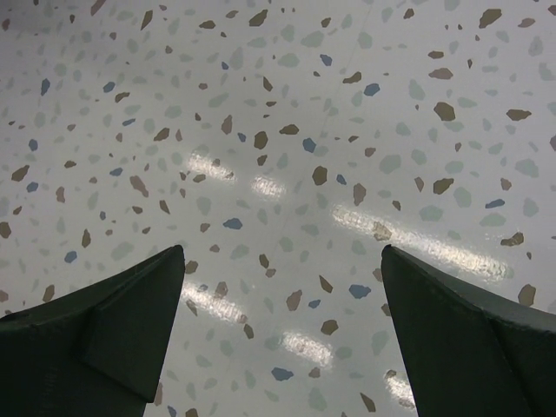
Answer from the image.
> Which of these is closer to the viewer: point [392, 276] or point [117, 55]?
The closer one is point [392, 276].
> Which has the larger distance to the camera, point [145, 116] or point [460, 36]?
I'd go with point [145, 116].
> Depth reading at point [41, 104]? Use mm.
Its depth is about 404 mm.
